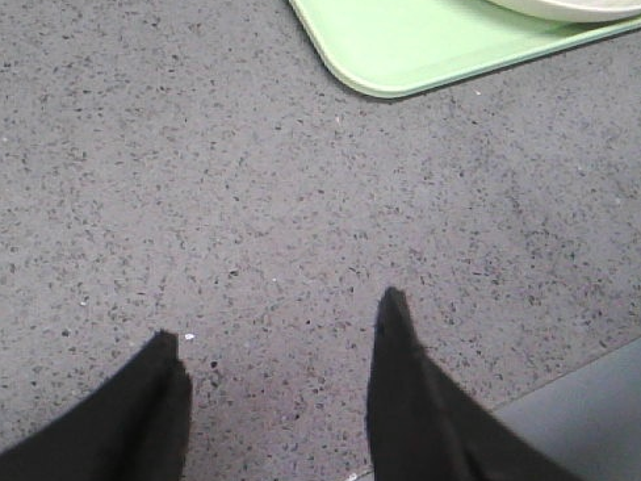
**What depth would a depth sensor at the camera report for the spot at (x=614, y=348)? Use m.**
0.308m

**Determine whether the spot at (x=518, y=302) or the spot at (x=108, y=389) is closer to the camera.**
The spot at (x=108, y=389)

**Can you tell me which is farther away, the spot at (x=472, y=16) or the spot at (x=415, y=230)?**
The spot at (x=472, y=16)

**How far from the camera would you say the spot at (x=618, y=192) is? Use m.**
0.351m

